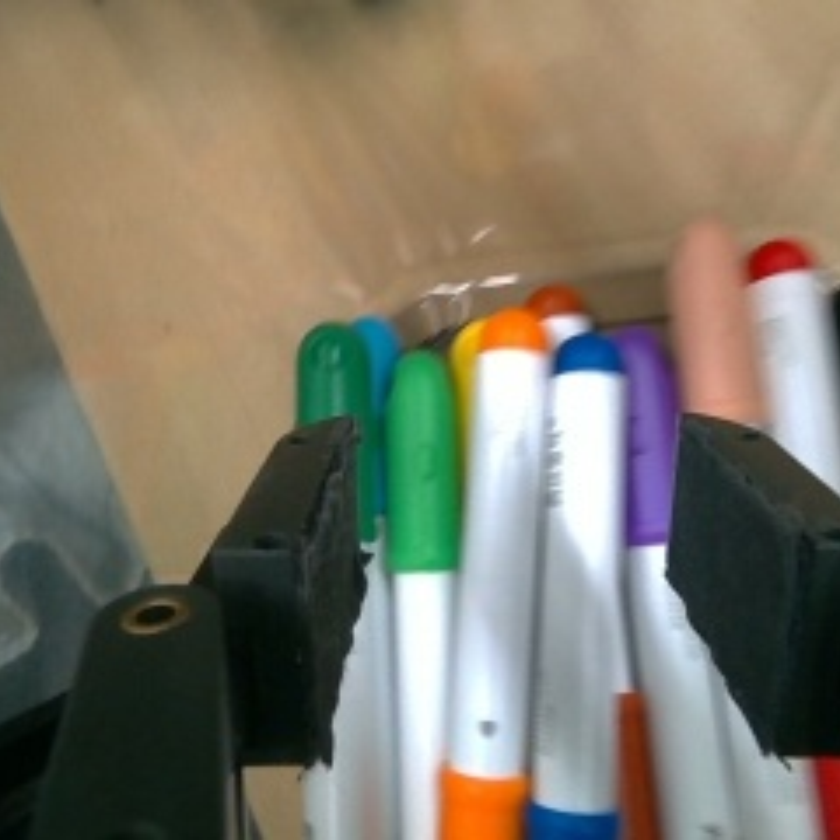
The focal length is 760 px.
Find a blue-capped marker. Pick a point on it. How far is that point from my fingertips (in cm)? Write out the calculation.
Where the fingertips would meet: at (513, 464), depth ≈ 11.2 cm
Blue-capped marker: at (586, 684), depth ≈ 15.1 cm
Forward = object depth − fingertip depth = 15.1 − 11.2 = 3.9 cm
Right of the fingertips ≈ 1.7 cm
Down from the fingertips ≈ 4.6 cm
Distance = √(forward² + right² + down²) = √(3.9² + 1.7² + 4.6²) = 6.3 cm
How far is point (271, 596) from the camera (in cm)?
7.2
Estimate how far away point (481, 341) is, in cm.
17.0
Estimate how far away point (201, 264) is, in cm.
21.2
